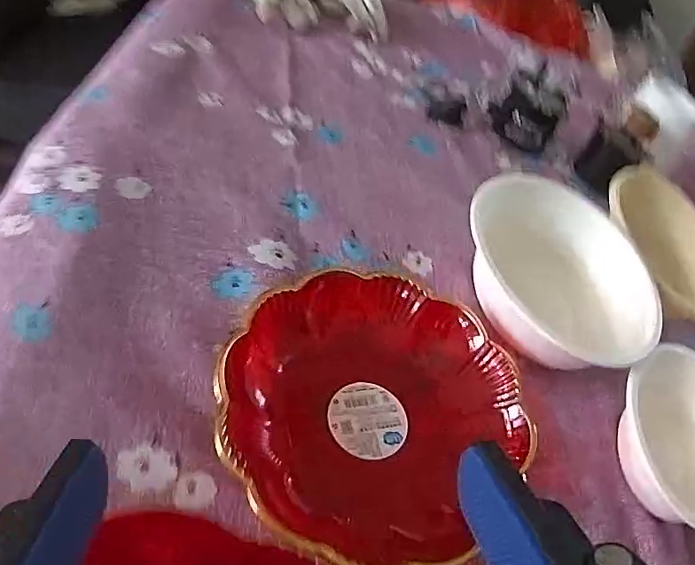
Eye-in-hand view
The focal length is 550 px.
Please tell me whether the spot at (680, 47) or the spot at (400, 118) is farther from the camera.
spot at (680, 47)
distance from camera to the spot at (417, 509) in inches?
9.9
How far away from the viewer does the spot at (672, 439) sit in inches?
12.8
